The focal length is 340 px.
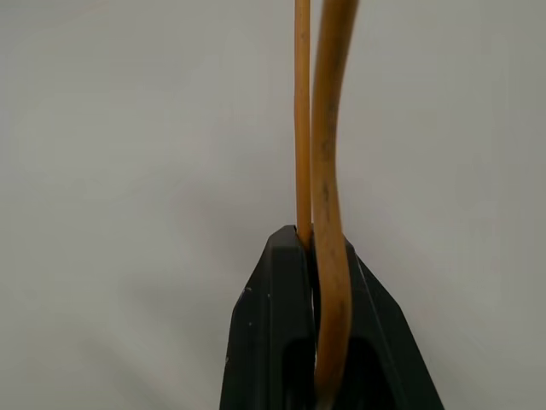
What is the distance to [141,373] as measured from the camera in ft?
0.451

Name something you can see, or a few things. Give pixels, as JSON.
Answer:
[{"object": "wire", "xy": [328, 127]}]

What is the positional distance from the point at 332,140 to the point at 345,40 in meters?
0.017

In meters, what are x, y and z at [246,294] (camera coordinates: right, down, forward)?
(-0.005, 0.018, 0.067)

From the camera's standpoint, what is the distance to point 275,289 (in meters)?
0.065

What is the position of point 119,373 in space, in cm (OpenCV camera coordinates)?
(-6.2, 6.9, 13.7)

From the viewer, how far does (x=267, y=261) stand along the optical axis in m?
0.071

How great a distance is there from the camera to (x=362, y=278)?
68 mm

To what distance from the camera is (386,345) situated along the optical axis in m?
0.059

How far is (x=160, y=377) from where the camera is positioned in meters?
0.138

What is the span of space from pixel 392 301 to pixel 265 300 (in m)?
0.025

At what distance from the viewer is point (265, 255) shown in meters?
0.074

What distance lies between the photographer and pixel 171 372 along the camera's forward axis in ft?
0.452
